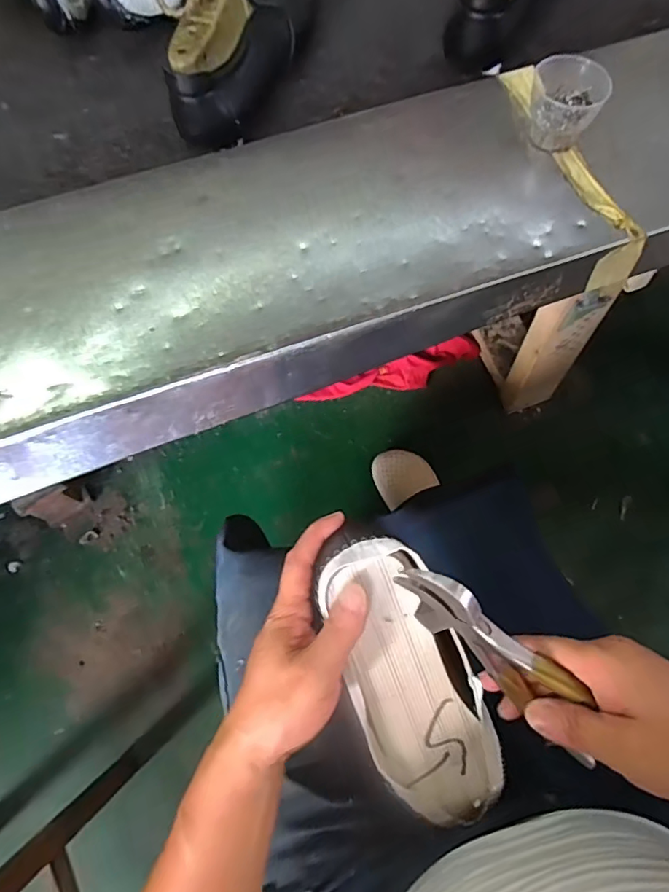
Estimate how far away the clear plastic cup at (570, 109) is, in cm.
46.6
